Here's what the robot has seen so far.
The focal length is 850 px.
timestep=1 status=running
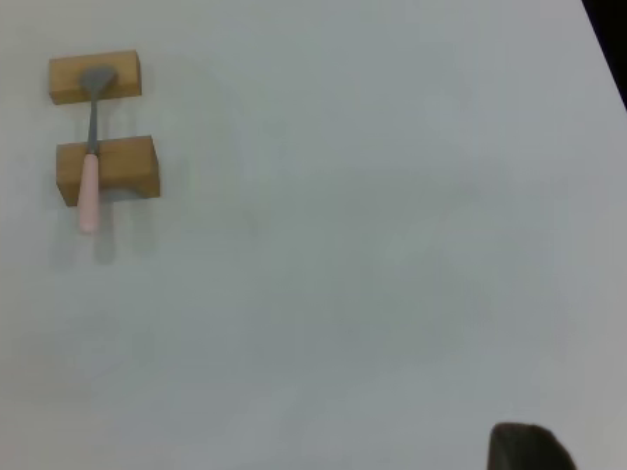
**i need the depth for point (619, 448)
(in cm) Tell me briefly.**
Close to 47.1 centimetres.

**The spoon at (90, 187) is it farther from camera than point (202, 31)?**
No

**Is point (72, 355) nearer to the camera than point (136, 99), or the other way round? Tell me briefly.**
Closer: point (72, 355)

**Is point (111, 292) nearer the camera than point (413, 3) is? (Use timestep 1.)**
Yes

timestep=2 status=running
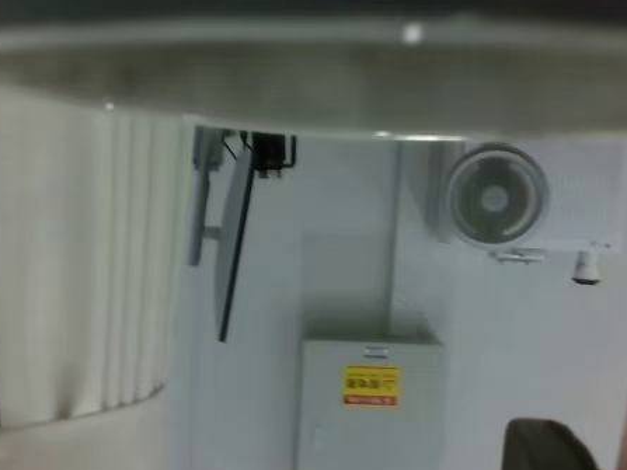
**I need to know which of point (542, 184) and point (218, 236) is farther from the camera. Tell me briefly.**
The farther one is point (542, 184).

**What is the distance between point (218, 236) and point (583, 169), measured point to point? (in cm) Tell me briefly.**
165.4 centimetres or so.

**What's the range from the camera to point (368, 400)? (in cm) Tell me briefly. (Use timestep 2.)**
That's 329.7 centimetres.

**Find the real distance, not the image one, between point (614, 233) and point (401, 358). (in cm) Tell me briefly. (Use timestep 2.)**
The distance is about 89.0 centimetres.

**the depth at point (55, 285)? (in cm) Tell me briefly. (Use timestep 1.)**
Estimated at 51.3 centimetres.

